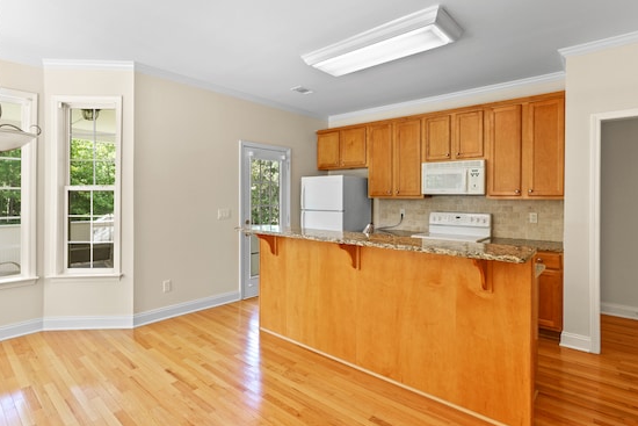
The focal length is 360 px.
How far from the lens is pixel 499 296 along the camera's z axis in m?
2.11

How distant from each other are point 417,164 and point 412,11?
230 centimetres

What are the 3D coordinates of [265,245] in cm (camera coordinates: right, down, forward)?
(-53, 32, 355)

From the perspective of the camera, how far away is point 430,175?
4504 mm

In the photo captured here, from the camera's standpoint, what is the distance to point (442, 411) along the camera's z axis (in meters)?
2.27

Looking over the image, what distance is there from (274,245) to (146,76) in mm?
2214

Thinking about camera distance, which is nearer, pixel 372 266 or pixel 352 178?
pixel 372 266

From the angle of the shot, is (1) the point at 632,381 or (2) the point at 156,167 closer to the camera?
(1) the point at 632,381

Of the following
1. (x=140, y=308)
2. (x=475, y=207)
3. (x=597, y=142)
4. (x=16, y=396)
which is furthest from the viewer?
(x=475, y=207)

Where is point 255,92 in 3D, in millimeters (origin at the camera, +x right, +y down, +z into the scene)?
(-801, -1525, 4546)

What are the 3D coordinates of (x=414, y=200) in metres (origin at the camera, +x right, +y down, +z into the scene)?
(1.31, -0.18, 5.02)

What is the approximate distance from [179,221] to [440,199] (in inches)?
128

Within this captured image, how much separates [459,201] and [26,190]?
477 cm

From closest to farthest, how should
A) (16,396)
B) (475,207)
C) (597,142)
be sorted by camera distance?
(16,396), (597,142), (475,207)

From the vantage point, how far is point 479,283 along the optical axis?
7.15 ft

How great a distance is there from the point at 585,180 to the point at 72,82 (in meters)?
4.87

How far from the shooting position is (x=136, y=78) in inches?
142

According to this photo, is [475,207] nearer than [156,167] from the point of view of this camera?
No

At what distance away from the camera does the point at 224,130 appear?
4.43 metres

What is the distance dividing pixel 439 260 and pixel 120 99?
335 cm

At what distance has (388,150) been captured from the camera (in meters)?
4.92

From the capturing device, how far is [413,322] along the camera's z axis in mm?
2474

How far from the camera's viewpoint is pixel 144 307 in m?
3.75
